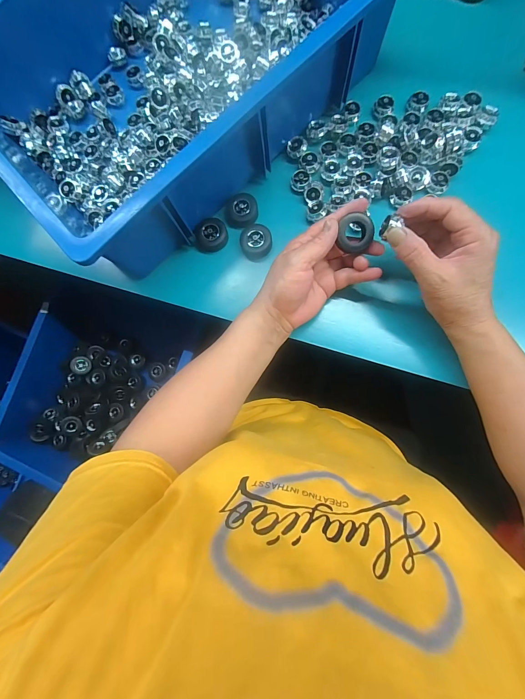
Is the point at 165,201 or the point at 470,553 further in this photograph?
the point at 165,201

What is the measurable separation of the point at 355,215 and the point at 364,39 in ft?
0.65

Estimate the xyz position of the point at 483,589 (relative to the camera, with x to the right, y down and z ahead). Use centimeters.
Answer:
(12.6, 13.7, 17.3)

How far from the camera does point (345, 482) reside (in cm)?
23.3

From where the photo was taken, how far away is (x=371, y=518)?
0.20 m

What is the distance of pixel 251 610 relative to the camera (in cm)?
14.7

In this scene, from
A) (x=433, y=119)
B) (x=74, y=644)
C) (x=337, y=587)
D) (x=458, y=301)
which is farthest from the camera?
(x=433, y=119)

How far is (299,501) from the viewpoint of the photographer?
0.21m

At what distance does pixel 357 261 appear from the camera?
310 mm

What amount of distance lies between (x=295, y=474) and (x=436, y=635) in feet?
0.37

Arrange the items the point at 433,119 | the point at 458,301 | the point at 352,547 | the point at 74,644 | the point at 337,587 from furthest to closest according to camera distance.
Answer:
the point at 433,119
the point at 458,301
the point at 352,547
the point at 337,587
the point at 74,644

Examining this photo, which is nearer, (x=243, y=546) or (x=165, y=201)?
(x=243, y=546)

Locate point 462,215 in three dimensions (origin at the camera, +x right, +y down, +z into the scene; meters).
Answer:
(0.170, -0.115, 0.259)

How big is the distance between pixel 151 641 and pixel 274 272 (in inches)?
10.75

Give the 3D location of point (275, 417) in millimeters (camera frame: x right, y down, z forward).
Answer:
(19, 95, 423)

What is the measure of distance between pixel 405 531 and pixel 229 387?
0.611ft

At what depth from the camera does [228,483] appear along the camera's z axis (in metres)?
0.22

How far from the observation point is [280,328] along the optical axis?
0.32 meters

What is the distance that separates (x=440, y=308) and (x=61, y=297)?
0.60 metres

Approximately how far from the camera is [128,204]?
27.5 cm

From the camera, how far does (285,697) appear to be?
0.403ft

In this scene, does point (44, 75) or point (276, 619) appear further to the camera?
point (44, 75)

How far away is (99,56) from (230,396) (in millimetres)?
514
